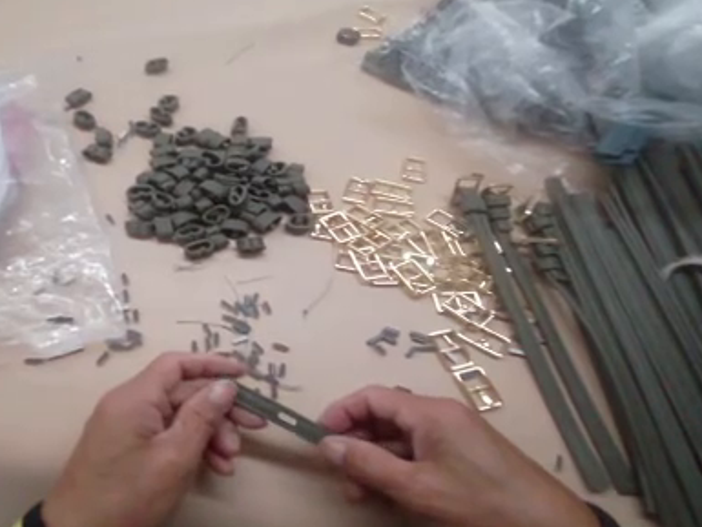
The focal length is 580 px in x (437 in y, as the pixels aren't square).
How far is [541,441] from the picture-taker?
35.8 centimetres

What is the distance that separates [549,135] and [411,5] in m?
0.257

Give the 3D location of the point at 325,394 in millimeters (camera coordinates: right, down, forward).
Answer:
(-16, 96, 338)

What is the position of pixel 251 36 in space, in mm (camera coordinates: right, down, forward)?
(-93, -282, 510)

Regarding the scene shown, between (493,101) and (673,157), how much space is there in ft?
0.487

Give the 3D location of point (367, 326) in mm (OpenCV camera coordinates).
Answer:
(8, 50, 368)

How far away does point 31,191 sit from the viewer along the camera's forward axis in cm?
35.8

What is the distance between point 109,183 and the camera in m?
0.378

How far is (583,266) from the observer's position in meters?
0.432

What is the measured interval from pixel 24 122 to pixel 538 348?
0.390 metres

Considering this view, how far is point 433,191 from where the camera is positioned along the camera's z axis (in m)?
0.445

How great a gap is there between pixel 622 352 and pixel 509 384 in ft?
0.264

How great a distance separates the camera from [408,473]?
0.838ft

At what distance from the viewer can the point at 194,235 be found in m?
0.364

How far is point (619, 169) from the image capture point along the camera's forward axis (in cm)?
47.4

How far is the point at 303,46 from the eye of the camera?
51.6 cm
